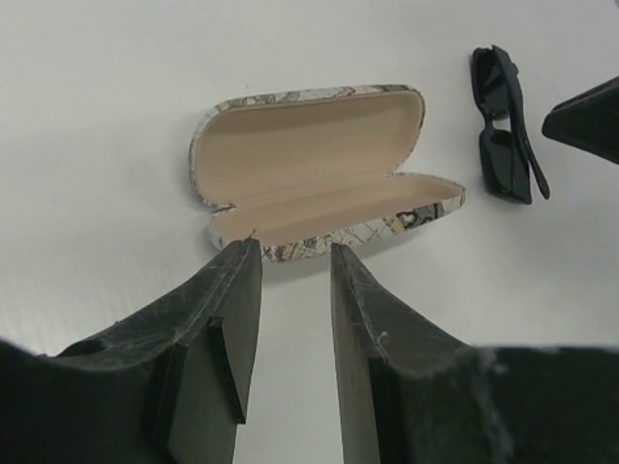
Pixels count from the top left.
What is the distance that the fingertips are from the case seen at [293, 166]?
16.0 cm from the fingertips.
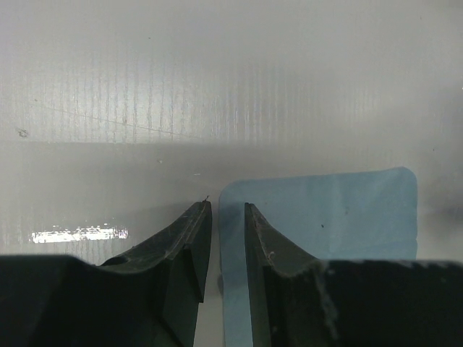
What is the distance that the fingertips are from the light blue cloth seen at [346, 216]?
7.9 cm from the fingertips.
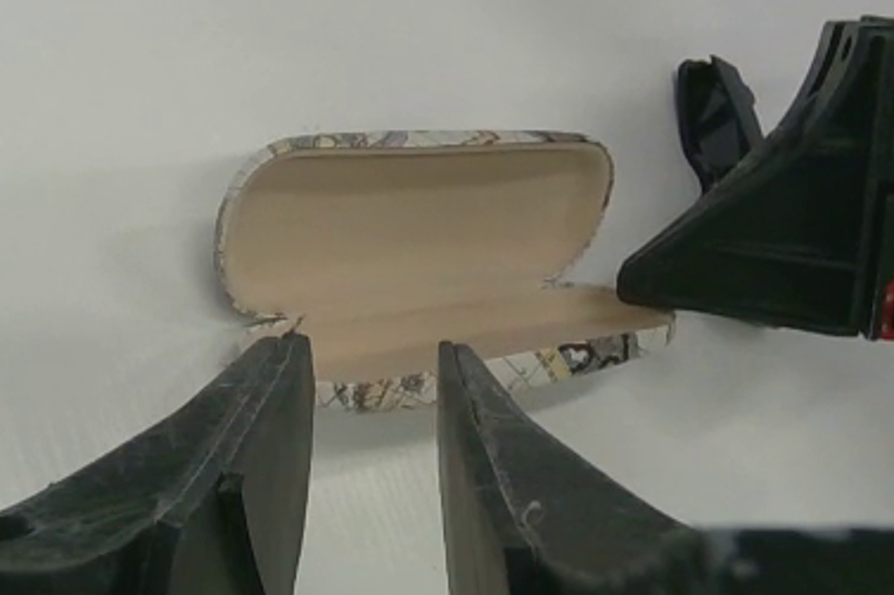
What is the distance that the fingertips are from the case seen at [385, 245]?
16.6 cm from the fingertips.
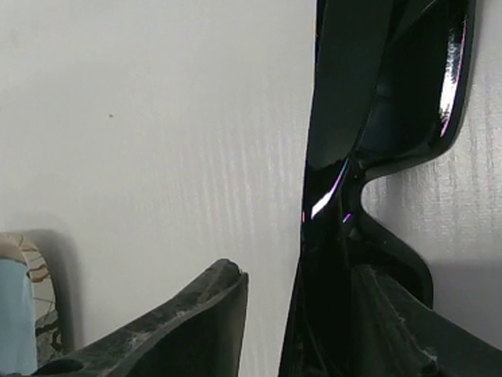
What is the distance that the fingertips are from the light blue cloth seen at [7, 311]?
16.1 cm from the fingertips.
